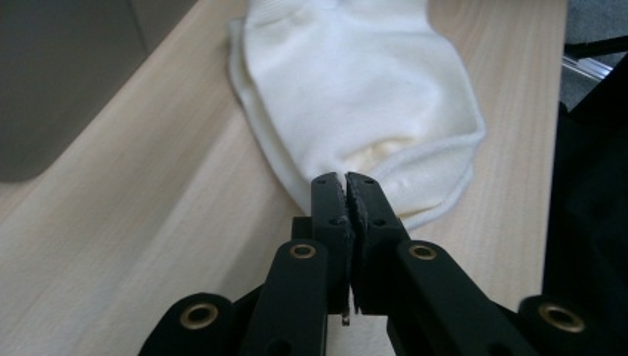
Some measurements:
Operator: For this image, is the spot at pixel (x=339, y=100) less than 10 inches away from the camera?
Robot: yes
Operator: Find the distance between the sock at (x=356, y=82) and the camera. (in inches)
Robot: 5.3
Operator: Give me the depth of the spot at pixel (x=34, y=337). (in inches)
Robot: 3.8
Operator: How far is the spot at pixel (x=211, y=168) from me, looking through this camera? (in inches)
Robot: 4.9
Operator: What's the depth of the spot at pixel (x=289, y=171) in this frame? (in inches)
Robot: 4.6
